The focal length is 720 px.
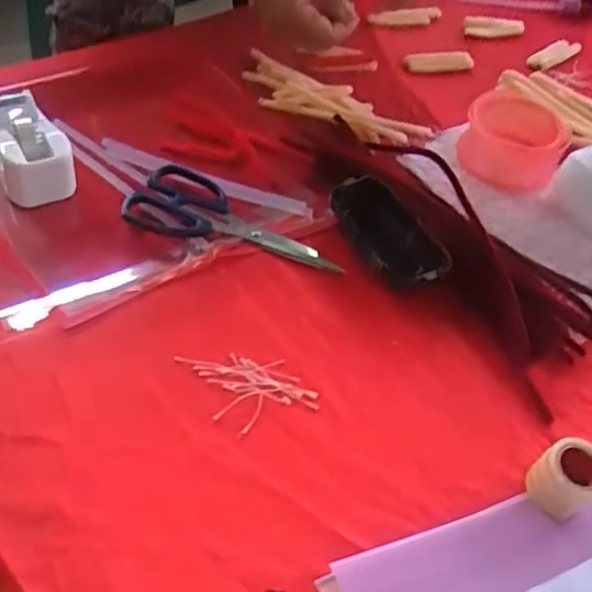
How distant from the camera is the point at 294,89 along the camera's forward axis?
0.663 m

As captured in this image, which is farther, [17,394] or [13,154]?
[13,154]

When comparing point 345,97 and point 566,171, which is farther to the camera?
point 345,97

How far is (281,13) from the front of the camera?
628mm

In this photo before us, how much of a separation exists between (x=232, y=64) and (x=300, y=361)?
1.165 ft

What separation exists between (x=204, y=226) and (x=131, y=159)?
0.100 meters

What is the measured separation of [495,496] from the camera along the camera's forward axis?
450 mm

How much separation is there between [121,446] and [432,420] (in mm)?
198

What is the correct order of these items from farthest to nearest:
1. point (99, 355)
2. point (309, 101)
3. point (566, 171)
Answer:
point (309, 101) → point (566, 171) → point (99, 355)

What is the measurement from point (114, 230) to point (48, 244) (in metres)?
0.061

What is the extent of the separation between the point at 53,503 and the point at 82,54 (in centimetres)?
43.7

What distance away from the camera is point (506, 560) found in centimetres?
42.2

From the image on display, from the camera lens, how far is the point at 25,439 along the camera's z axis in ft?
1.408

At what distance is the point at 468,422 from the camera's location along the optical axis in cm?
47.7

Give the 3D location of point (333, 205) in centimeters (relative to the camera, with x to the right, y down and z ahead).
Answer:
(3.0, -7.2, 57.5)

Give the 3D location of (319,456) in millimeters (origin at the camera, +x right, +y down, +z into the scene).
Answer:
(14, 100, 456)

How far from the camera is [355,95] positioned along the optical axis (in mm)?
670

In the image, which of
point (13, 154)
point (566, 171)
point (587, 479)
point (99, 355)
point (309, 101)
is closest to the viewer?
point (587, 479)

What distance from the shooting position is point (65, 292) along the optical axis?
1.593 ft

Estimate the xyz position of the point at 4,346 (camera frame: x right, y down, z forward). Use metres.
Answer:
(-0.188, 0.032, 0.467)

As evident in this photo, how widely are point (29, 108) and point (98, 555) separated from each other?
0.363 meters

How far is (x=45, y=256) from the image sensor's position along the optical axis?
1.918ft

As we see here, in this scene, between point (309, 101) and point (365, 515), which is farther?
point (309, 101)
